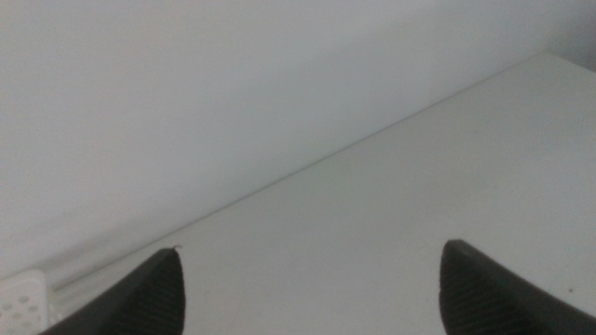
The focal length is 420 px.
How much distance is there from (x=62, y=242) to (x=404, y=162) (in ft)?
1.580

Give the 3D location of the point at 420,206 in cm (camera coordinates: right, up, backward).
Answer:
(16.8, -5.3, -58.1)

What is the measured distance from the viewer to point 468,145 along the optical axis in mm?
643

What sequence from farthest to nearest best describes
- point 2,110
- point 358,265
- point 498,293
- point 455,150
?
1. point 455,150
2. point 358,265
3. point 2,110
4. point 498,293

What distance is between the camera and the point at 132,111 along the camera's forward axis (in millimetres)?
470

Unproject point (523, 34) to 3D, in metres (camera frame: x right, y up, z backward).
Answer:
(0.388, 0.228, -0.730)

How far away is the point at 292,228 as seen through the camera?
59.0 centimetres

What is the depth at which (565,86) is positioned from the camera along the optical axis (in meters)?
0.694

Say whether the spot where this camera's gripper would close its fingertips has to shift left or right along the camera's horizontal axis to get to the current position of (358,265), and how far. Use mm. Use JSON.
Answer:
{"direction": "right", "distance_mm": 72}

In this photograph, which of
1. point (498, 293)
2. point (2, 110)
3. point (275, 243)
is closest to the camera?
point (498, 293)

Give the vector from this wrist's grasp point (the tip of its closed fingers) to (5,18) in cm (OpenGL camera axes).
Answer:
(-25.8, 16.1, -24.5)

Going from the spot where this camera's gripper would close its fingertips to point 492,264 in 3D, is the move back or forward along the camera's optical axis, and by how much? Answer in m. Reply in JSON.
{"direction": "back", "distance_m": 0.020}

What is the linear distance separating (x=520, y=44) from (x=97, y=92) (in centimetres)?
68.0

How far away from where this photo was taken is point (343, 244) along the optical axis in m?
0.557

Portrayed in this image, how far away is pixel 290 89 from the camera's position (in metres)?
0.559

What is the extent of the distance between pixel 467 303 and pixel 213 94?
44.4cm

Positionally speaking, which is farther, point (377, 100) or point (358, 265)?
point (377, 100)

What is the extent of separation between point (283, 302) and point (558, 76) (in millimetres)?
593

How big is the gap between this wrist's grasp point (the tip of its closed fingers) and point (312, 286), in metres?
0.414

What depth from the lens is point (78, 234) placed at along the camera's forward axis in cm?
53.2

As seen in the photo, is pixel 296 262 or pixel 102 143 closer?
pixel 102 143

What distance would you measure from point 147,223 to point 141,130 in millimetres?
150

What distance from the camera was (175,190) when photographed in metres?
0.565

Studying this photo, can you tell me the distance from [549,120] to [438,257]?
0.305 m

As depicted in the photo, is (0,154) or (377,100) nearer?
(0,154)

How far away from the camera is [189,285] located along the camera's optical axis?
54.7 centimetres

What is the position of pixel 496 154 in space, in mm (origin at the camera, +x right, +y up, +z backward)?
(289, 18, -617)
